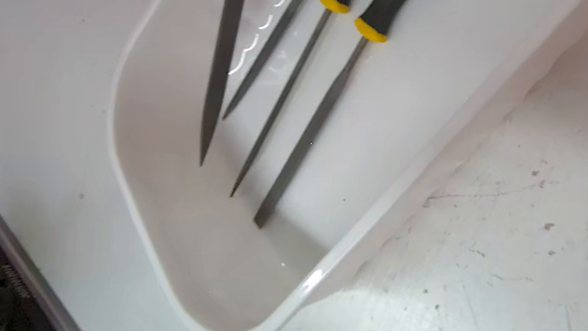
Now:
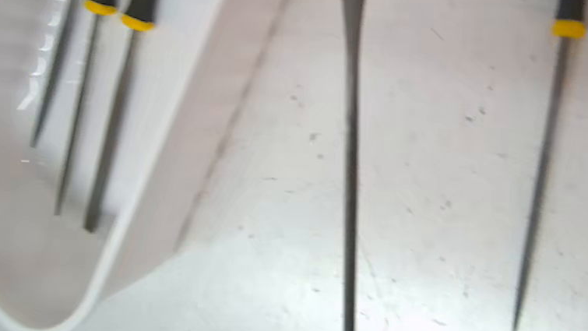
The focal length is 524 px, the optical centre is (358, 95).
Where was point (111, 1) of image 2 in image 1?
[347, 0]
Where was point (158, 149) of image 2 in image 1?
[398, 197]
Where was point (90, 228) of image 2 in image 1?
[259, 224]
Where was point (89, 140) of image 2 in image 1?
[282, 132]
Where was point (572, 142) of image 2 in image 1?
out of view
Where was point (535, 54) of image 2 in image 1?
out of view
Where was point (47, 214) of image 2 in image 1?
[222, 192]
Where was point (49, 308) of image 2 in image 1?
[216, 303]
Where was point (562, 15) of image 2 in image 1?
out of view
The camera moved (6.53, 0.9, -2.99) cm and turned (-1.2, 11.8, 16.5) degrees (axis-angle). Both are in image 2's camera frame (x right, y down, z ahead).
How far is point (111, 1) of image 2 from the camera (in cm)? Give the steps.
Same point in image 1: (347, 0)
Lens distortion: small, but non-square pixels can throw off triangulation
Estimated depth ≈ 30.2 cm
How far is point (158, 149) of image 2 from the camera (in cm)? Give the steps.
Same point in image 1: (398, 197)
Lens distortion: small, but non-square pixels can throw off triangulation
Estimated depth ≈ 21.0 cm
